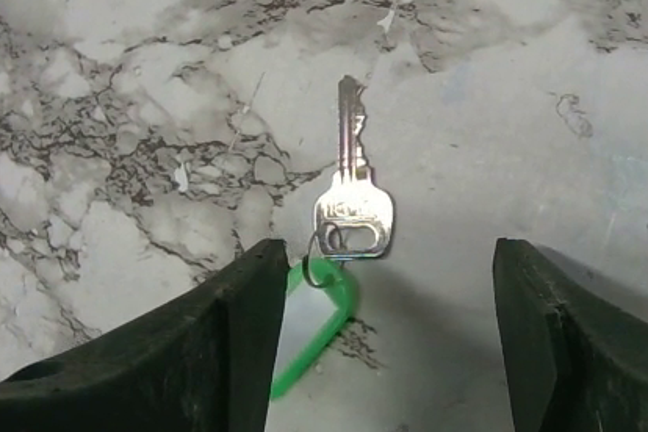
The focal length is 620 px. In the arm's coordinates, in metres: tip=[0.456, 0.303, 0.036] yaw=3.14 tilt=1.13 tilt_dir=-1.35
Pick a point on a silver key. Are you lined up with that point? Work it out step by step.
Silver key: at (354, 215)
Spot straight below the gripper: (418, 254)
Offset right in the picture ≈ -0.020 m
Offset up in the picture ≈ 0.011 m
Picture right, in the arm's axes = (cos(yaw), sin(yaw)) = (cos(3.14), sin(3.14)) = (-1.000, 0.002)
Picture up, in the arm's axes = (-sin(yaw), cos(yaw)) = (-0.002, -1.000)
Move = offset right × picture right + offset up × picture up = -0.020 × (-1.000, 0.002) + 0.011 × (-0.002, -1.000) = (0.020, -0.011) m
Target = tip + move = (0.456, 0.303) + (0.020, -0.011) = (0.476, 0.292) m
Length of the move = √(0.020² + (-0.011)²) = 0.023 m
Lined up (within 0.02 m)? 0.023 ≥ 0.02, so no
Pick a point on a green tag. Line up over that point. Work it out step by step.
Green tag: at (318, 312)
Spot straight below the gripper: (418, 254)
Offset right in the picture ≈ -0.031 m
Offset up in the picture ≈ -0.015 m
Picture right, in the arm's axes = (cos(yaw), sin(yaw)) = (cos(3.14), sin(3.14)) = (-1.000, 0.002)
Picture up, in the arm's axes = (-sin(yaw), cos(yaw)) = (-0.002, -1.000)
Move = offset right × picture right + offset up × picture up = -0.031 × (-1.000, 0.002) + (-0.015) × (-0.002, -1.000) = (0.031, 0.015) m
Target = tip + move = (0.456, 0.303) + (0.031, 0.015) = (0.487, 0.318) m
Length of the move = √(0.031² + 0.015²) = 0.034 m
Lined up before moving (within 0.02 m)? 0.034 ≥ 0.02, so no
